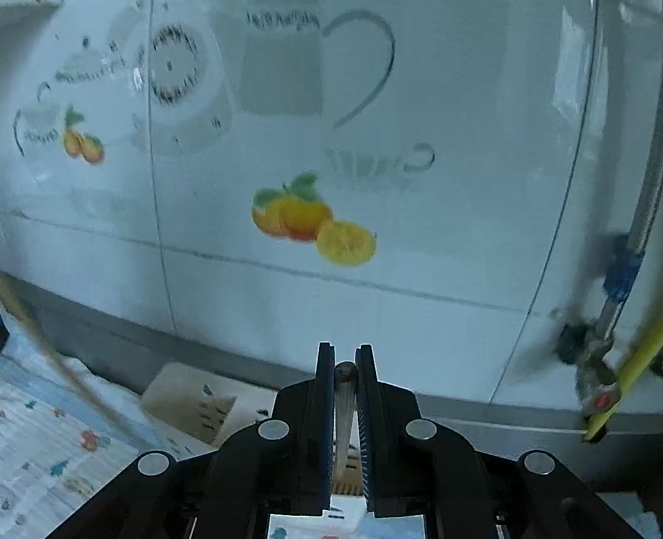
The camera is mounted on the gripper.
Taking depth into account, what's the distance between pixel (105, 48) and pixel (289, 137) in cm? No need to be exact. about 20cm
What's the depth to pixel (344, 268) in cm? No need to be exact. about 30cm
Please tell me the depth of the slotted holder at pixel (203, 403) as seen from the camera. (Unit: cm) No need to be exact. about 32cm
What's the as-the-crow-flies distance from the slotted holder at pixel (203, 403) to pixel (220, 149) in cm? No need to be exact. about 22cm
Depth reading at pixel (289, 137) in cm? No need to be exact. about 26cm
